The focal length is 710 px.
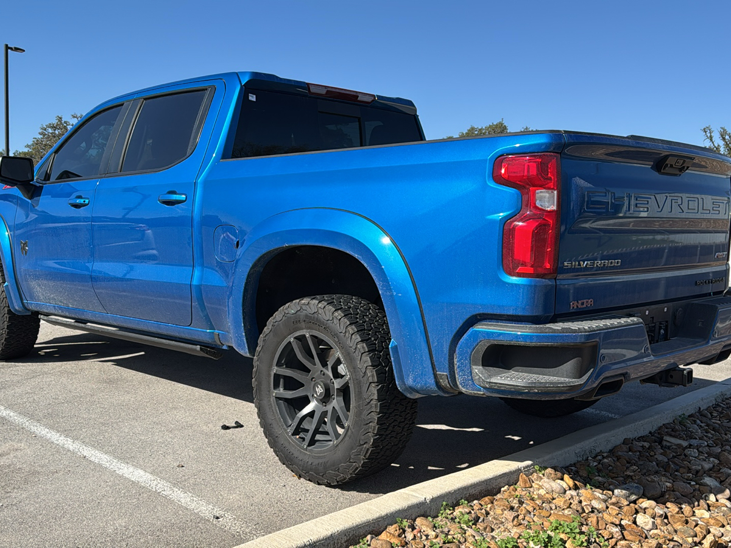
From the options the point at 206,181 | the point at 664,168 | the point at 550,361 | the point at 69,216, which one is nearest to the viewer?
the point at 550,361

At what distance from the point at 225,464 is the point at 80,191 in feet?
7.68

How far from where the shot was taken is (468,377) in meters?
2.92

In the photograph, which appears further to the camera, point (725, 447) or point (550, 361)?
point (725, 447)

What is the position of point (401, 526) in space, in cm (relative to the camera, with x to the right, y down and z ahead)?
(15, 102, 288)

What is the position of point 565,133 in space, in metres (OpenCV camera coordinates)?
(0.79, -0.56, 2.87)

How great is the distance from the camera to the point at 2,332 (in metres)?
5.85

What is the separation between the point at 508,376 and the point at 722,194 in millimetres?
1945

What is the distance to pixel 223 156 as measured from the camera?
13.4ft

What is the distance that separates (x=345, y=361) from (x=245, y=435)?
1305 millimetres

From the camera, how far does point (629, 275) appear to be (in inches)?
127

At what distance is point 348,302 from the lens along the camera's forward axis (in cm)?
335

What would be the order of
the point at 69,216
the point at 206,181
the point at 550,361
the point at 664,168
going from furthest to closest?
the point at 69,216 > the point at 206,181 > the point at 664,168 > the point at 550,361

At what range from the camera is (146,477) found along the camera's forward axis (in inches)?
138

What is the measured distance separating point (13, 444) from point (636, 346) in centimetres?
331

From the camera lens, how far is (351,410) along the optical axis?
3231mm

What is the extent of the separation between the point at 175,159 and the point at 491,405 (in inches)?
109

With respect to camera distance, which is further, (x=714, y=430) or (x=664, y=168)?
(x=714, y=430)

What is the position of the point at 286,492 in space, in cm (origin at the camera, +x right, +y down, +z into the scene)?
(-38, 104, 337)

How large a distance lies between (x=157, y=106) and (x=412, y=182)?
2396 mm

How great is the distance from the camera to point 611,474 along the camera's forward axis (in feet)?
12.2

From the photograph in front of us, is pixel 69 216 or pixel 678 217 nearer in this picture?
pixel 678 217

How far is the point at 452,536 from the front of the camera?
9.40ft
